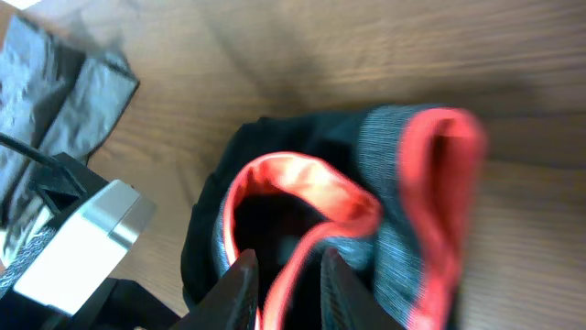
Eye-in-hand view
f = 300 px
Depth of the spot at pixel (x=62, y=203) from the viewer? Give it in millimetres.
150 mm
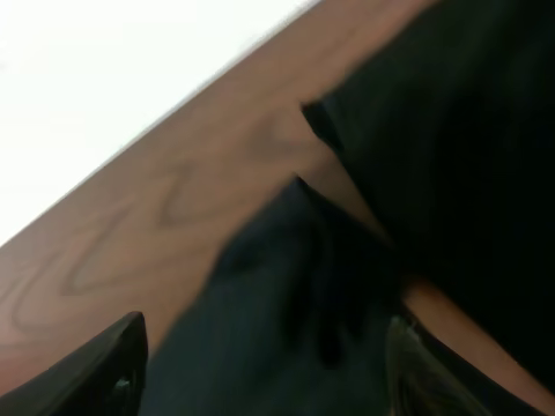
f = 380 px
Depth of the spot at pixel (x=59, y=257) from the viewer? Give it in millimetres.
350 mm
